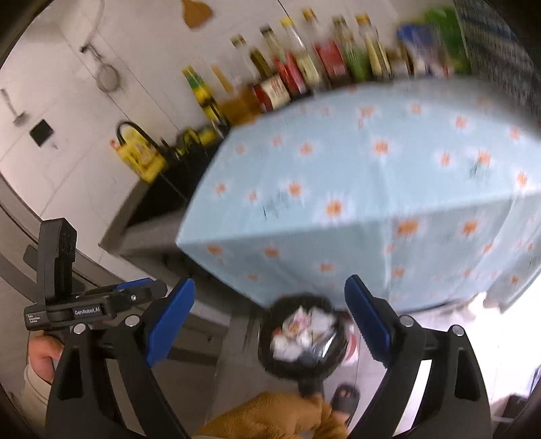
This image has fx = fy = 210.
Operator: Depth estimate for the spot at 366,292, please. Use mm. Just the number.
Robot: 91
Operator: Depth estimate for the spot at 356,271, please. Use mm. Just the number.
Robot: 327
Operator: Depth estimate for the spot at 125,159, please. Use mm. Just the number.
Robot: 686
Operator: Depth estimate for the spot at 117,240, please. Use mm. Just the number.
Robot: 610
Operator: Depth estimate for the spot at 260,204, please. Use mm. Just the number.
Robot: 322
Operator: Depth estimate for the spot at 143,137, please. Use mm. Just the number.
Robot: 723
